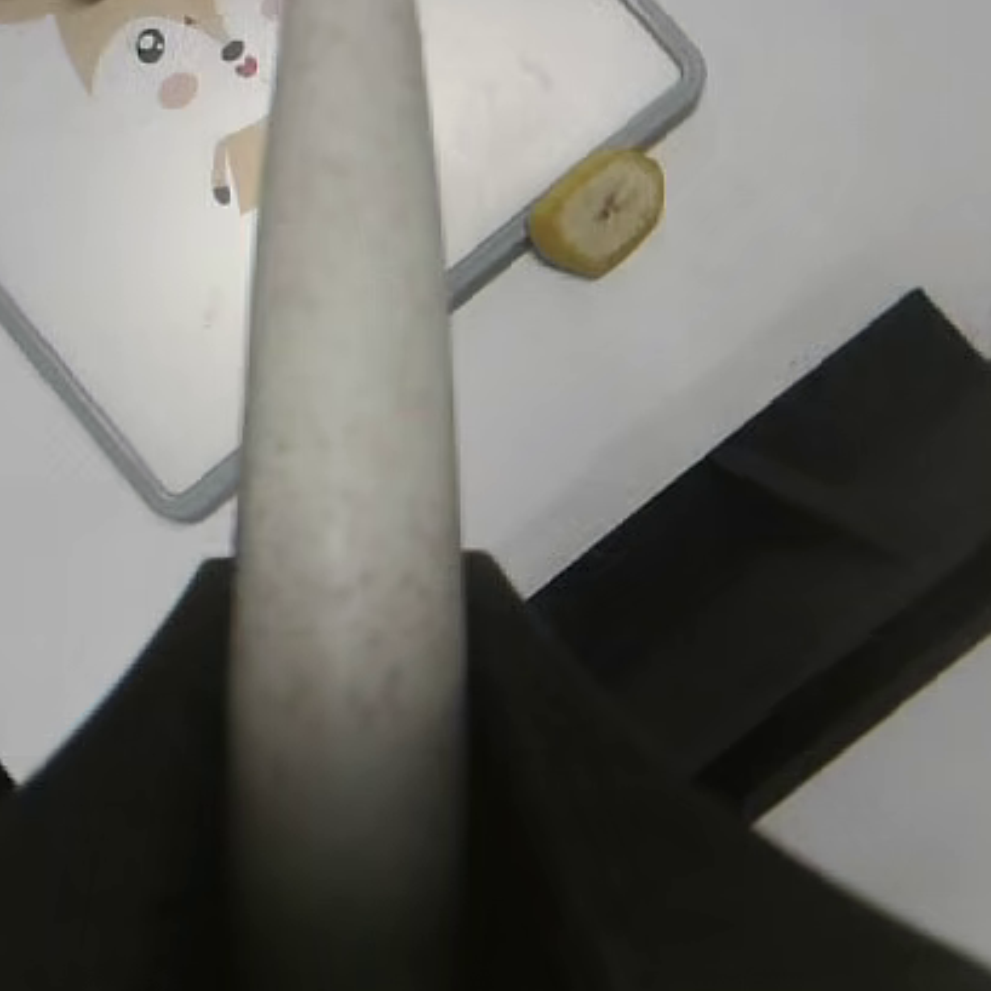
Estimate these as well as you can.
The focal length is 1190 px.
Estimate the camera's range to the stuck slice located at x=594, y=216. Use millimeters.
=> approx. 364 millimeters
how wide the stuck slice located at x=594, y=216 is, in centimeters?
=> approx. 4.3 centimeters
